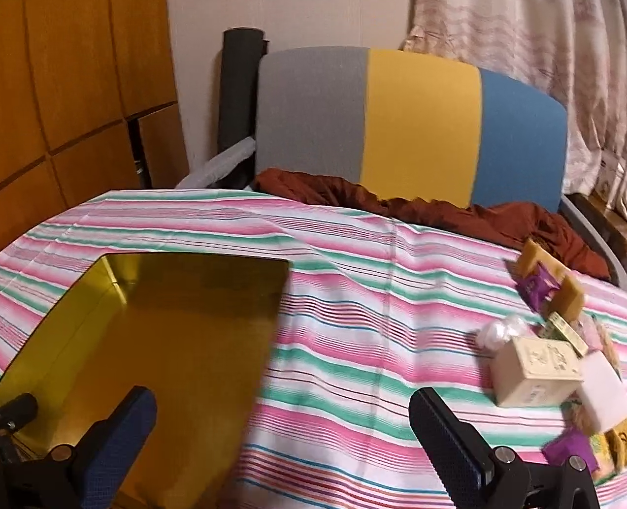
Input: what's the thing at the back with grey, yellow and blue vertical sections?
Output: it looks like the padded backrest of a chair or sofa.
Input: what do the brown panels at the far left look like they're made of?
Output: wood
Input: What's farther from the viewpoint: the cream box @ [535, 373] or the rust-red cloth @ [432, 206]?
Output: rust-red cloth
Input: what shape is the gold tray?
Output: rectangular with raised sides
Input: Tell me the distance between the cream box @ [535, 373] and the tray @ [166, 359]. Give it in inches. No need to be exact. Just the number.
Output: 14
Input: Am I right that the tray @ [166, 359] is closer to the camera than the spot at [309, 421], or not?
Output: Nope.
